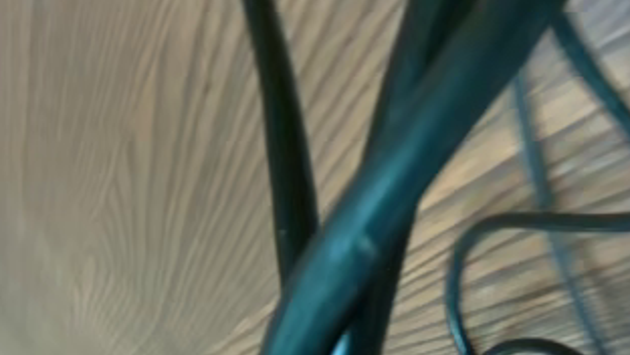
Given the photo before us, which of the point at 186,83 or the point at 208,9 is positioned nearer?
the point at 208,9

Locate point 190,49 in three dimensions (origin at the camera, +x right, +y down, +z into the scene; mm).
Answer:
(-52, -53, 283)

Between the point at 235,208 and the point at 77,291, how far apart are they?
33.2 cm

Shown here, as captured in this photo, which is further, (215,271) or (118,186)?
(118,186)

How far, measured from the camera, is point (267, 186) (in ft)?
0.954

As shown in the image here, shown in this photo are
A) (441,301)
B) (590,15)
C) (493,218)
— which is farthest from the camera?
(441,301)

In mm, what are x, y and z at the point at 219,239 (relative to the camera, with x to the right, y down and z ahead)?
(-50, 33, 345)

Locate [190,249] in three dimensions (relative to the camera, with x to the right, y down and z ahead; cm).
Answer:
(-7.1, 4.2, 37.5)

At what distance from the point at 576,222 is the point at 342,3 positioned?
9.9cm

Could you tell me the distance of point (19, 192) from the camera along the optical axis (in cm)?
56.3

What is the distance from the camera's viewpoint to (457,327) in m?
0.244

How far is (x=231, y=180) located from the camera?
310 mm

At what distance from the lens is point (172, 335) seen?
1.529ft

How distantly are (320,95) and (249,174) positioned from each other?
0.070 metres

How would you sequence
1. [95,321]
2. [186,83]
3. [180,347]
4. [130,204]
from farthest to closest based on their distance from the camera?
[95,321]
[180,347]
[130,204]
[186,83]

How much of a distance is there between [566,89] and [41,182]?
434mm

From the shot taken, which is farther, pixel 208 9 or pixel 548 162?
pixel 208 9

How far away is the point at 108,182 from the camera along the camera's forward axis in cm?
41.6

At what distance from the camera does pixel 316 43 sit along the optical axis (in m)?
0.230

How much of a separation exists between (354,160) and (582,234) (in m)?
0.087

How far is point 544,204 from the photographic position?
19.3 centimetres

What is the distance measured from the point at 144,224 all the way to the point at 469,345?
23.3cm

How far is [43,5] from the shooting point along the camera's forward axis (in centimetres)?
36.3
